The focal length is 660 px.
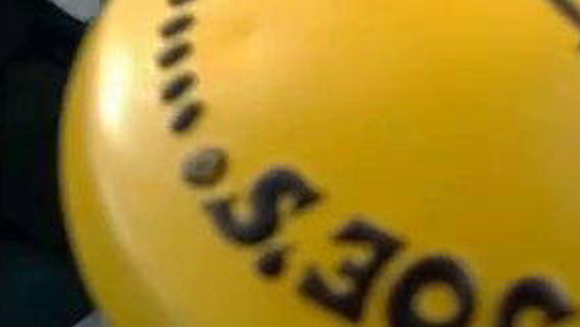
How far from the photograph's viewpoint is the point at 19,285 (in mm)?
665

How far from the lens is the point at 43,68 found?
67.9cm

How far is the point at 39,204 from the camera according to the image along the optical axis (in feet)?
2.193

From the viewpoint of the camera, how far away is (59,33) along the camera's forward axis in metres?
0.692

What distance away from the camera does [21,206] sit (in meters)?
0.667
